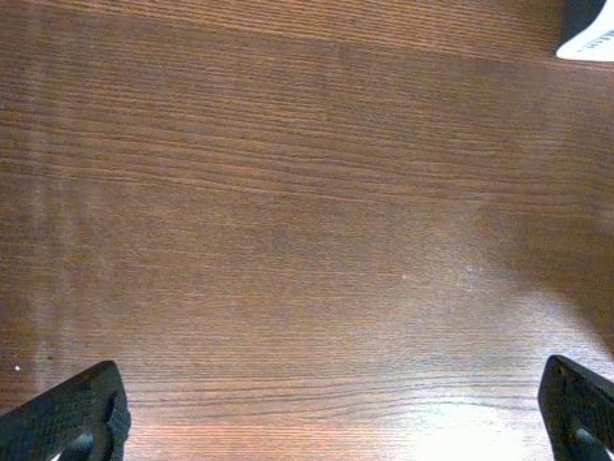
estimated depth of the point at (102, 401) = 8.9 cm.
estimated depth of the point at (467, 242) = 30.6 cm.
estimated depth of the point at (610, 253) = 31.4 cm.
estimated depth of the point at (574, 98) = 29.4 cm.
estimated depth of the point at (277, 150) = 28.9 cm.
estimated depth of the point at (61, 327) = 30.0 cm.
